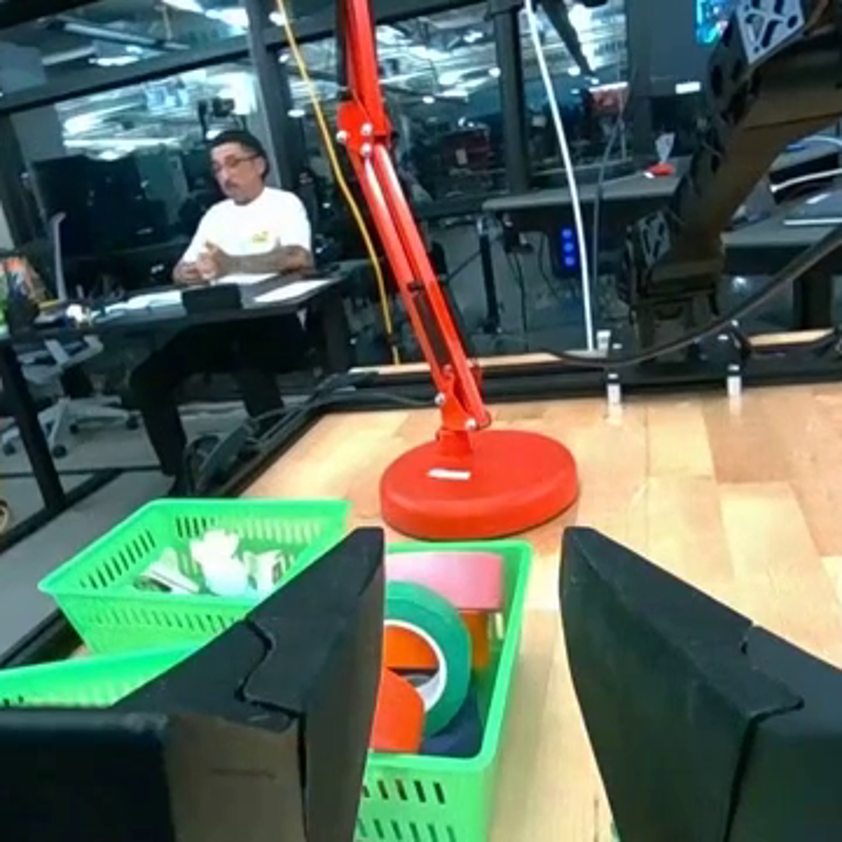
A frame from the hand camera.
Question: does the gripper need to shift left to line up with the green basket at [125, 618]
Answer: yes

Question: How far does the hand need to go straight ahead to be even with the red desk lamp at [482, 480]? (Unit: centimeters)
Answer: 40.3 cm

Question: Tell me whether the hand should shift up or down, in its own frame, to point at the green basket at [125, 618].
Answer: down

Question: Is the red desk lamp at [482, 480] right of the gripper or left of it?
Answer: right

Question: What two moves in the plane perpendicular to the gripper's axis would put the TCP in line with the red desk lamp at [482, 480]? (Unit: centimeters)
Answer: right by 4.8 cm, down by 16.6 cm

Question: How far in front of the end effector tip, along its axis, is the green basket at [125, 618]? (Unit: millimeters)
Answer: 260 mm

